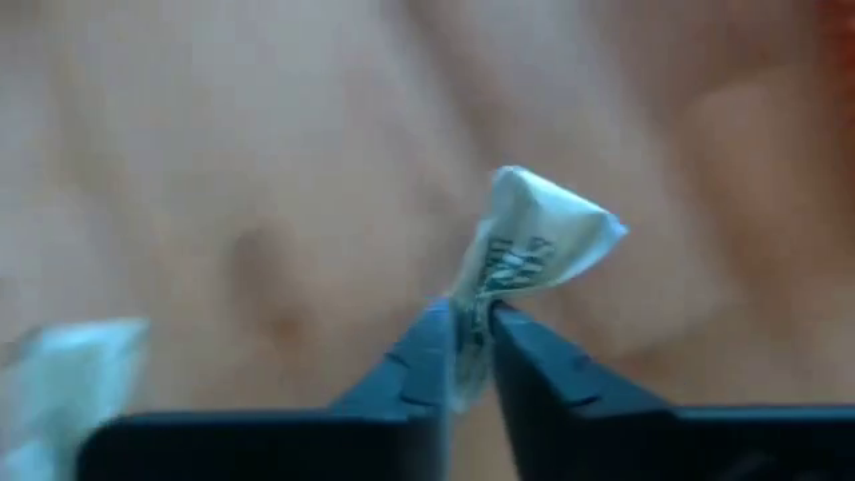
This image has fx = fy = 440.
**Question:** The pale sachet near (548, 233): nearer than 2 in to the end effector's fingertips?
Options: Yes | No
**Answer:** Yes

